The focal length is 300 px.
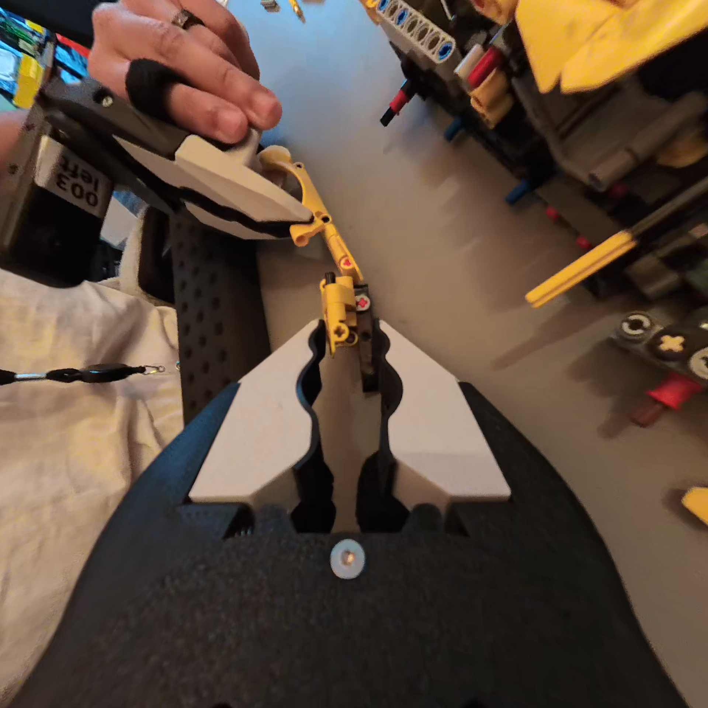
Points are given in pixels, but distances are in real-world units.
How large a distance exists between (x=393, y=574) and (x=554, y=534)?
0.108 feet

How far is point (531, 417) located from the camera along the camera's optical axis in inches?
4.35

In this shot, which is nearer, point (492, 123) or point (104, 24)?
point (492, 123)

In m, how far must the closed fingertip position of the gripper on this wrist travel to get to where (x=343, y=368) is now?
0.03

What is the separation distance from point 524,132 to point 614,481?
0.386ft

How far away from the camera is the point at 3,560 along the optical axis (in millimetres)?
178

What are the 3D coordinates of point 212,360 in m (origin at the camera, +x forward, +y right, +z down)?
(0.217, -0.104, 0.005)

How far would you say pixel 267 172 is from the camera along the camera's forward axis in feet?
0.59

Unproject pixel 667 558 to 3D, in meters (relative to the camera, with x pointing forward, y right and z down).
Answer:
(0.086, 0.091, 0.059)

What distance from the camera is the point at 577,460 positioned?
0.332 ft

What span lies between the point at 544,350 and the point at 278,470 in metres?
0.10

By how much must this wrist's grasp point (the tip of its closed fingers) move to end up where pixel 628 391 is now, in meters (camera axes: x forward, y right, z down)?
(-0.057, 0.089, 0.027)

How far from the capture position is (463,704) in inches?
1.44

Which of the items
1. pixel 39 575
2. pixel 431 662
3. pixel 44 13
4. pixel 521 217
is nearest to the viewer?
pixel 431 662

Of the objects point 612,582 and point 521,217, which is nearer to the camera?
point 612,582

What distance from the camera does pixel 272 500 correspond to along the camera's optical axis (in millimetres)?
65

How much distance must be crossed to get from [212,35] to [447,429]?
0.704 ft

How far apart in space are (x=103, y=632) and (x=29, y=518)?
0.760 ft

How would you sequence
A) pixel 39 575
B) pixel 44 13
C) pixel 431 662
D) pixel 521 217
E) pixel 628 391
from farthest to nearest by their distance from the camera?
pixel 44 13
pixel 39 575
pixel 521 217
pixel 628 391
pixel 431 662

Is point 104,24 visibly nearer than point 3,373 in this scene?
Yes

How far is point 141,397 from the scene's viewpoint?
25.8cm

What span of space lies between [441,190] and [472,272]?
46 mm

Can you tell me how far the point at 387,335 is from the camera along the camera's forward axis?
0.390ft

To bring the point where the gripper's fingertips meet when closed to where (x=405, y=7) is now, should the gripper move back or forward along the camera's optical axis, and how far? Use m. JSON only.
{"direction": "back", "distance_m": 0.039}

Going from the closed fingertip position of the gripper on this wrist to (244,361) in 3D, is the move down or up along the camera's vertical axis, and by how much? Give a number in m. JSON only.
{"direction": "down", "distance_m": 0.020}

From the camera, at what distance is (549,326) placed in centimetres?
11.0

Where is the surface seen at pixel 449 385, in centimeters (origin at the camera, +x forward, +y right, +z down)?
(9.3, 3.0, 1.0)
